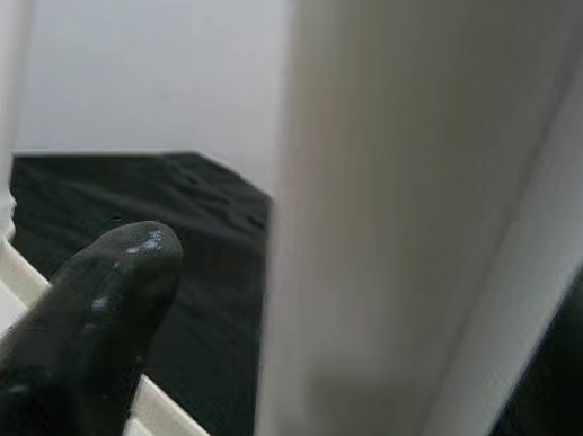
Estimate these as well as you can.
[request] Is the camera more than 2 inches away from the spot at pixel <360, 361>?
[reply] yes
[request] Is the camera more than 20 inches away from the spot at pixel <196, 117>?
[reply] yes
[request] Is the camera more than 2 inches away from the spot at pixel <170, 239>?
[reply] yes
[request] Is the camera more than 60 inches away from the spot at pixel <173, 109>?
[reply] no
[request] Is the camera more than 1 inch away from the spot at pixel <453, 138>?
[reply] yes
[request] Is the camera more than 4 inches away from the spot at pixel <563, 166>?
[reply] no
